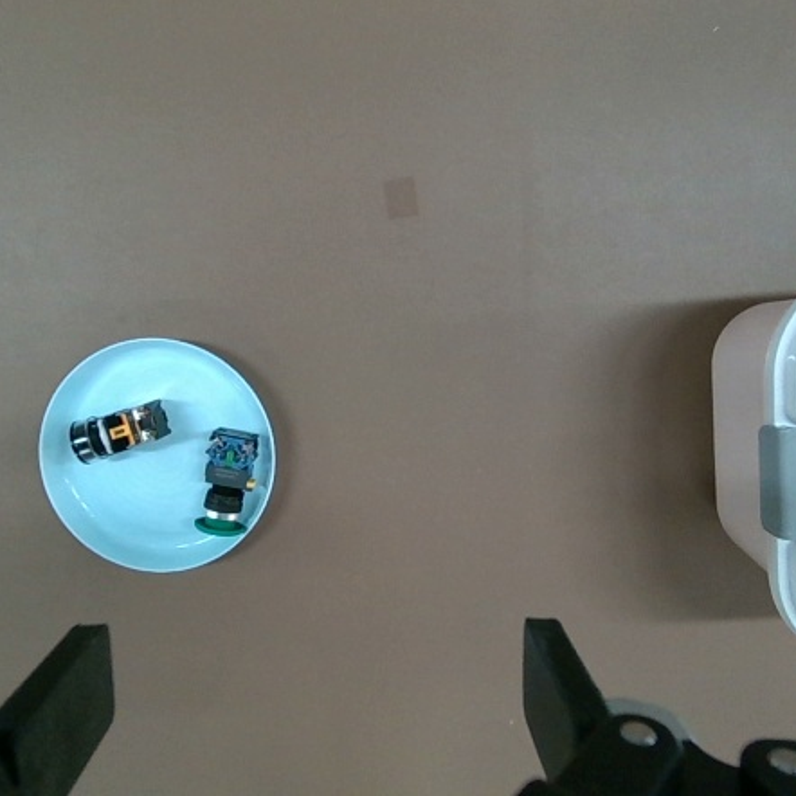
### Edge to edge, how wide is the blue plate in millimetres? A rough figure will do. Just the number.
186

